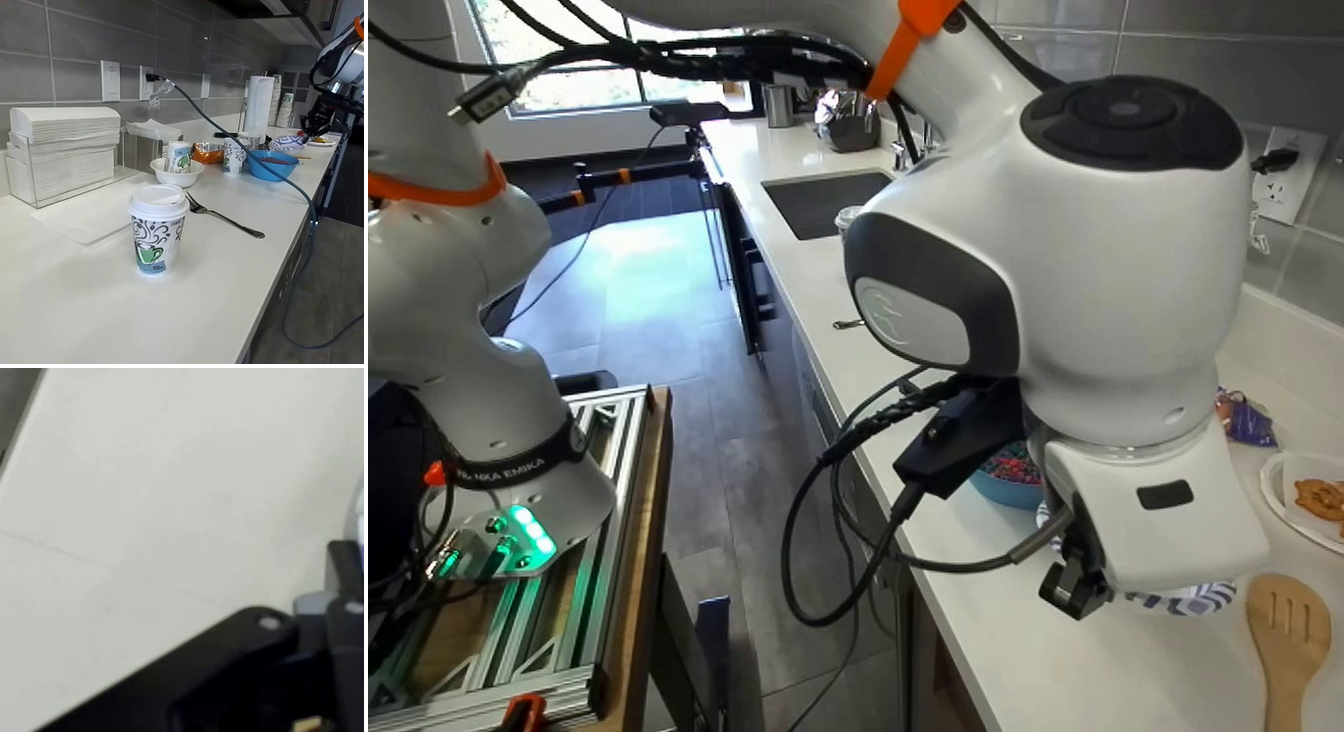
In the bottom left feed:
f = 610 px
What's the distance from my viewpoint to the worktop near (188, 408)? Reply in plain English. 23.5 cm.
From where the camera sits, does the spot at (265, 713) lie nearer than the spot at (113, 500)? Yes.
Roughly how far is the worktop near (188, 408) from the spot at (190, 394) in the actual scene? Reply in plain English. Roughly 0.5 cm in a straight line.
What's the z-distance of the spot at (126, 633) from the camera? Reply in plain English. It's 27.7 cm away.
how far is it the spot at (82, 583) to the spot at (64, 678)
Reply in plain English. They're about 4.9 cm apart.
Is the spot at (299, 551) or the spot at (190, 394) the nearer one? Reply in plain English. Going with the spot at (190, 394).
